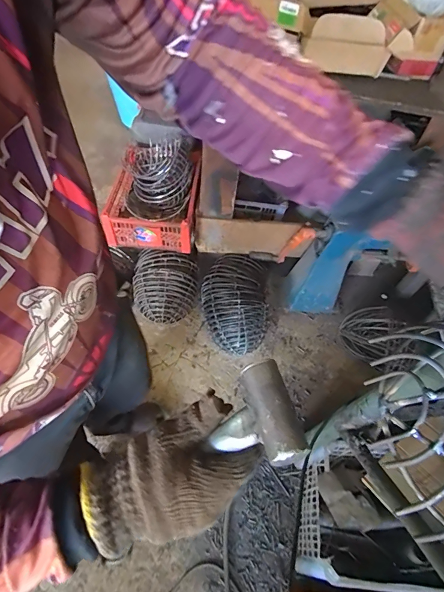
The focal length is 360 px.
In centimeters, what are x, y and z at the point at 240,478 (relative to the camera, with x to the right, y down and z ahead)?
(1.5, 14.1, 27.9)

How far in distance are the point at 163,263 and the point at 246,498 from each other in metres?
0.83

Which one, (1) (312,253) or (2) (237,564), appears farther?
(1) (312,253)

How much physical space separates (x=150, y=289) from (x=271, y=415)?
3.585 feet

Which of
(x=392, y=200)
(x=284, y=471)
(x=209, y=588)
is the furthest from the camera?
(x=284, y=471)

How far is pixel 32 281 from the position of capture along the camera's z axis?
263 mm

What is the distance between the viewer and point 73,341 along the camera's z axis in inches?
11.99

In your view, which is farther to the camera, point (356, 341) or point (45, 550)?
point (356, 341)

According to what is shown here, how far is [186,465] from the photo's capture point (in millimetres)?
284

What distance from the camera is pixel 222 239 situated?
1.43m

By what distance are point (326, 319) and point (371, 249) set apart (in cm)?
34.4

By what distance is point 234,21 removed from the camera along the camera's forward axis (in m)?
0.26

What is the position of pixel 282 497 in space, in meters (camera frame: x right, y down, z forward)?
(0.182, 0.600, 1.074)

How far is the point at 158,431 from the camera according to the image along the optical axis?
0.30 m

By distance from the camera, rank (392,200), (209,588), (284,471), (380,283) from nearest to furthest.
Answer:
(392,200) < (209,588) < (284,471) < (380,283)

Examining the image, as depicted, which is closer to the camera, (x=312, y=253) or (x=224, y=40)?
(x=224, y=40)

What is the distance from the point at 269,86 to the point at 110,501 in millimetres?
335

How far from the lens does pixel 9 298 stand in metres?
0.25

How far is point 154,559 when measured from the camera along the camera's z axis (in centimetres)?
97.2

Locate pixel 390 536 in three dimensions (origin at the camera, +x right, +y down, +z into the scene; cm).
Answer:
(43.6, 62.0, 93.0)

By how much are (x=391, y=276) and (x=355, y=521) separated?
0.94 m

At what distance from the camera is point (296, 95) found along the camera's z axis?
0.861ft

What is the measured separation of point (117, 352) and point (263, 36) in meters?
0.46
